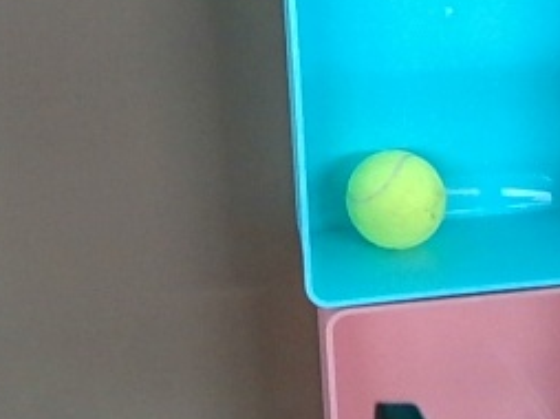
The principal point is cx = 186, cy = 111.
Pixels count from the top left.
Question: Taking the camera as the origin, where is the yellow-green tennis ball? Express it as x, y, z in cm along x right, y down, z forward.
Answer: [13.9, 5.0, 57.1]

